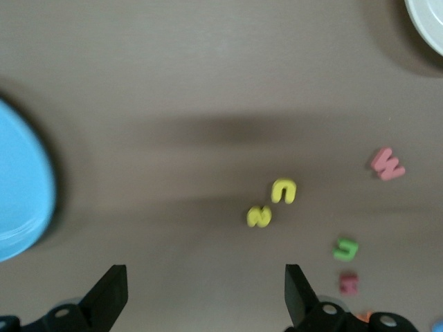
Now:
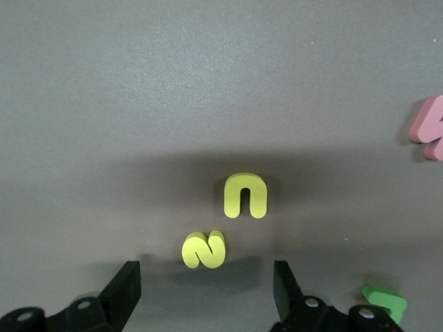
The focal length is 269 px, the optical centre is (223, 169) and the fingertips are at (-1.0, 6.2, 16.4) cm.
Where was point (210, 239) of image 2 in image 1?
[263, 213]
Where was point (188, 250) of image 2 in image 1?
[250, 217]
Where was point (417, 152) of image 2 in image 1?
[373, 174]
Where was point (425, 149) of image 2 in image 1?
[377, 173]
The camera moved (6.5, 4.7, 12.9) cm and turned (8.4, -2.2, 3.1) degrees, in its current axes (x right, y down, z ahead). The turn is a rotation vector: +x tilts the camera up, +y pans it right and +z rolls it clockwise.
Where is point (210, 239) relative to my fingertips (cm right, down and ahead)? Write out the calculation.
Same point in image 1: (263, 213)
Lens distortion: small
Corrected for the turn = (263, 213) rotated by (-8.4, 2.2, -3.1) degrees = (279, 253)
Parallax in x = 279 − 210 = 69 px
Pixels from centre = 279 − 223 = 56 px
Depth = (focal length × move right − pixels from centre × move ahead) ÷ parallax = (269 × 6.5 − 56 × 12.9) ÷ 69 = (1748.5 − 722.4) ÷ 69 = 1026.1 ÷ 69 = 14.9 cm
Right of the camera = (x − centre x) × depth ÷ focal length = (210 − 223) × 14.9 ÷ 269 = -0.7 cm
Down from the camera = (y − centre y) × depth ÷ focal length = (239 − 169) × 14.9 ÷ 269 = 3.9 cm
From the fingertips = (right, down, depth) − fingertips = (-0.7, 3.9, 14.9) − (-1.0, 6.2, 16.4) = (0.3, -2.3, -1.5) cm
Between the fingers? no
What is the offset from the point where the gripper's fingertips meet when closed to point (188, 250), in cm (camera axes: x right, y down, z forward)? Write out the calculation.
Same point in image 1: (250, 217)
Lens distortion: small
Corrected for the turn = (250, 217) rotated by (-8.4, 2.2, -3.1) degrees = (265, 258)
Parallax in x = 265 − 188 = 77 px
Pixels from centre = 265 − 223 = 42 px
Depth = (focal length × move right − pixels from centre × move ahead) ÷ parallax = (269 × 6.5 − 42 × 12.9) ÷ 77 = (1748.5 − 541.8) ÷ 77 = 1206.7 ÷ 77 = 15.7 cm
Right of the camera = (x − centre x) × depth ÷ focal length = (188 − 223) × 15.7 ÷ 269 = -2.0 cm
Down from the camera = (y − centre y) × depth ÷ focal length = (250 − 169) × 15.7 ÷ 269 = 4.7 cm
From the fingertips = (right, down, depth) − fingertips = (-2.0, 4.7, 15.7) − (-1.0, 6.2, 16.4) = (-1.0, -1.5, -0.7) cm
Between the fingers? maybe
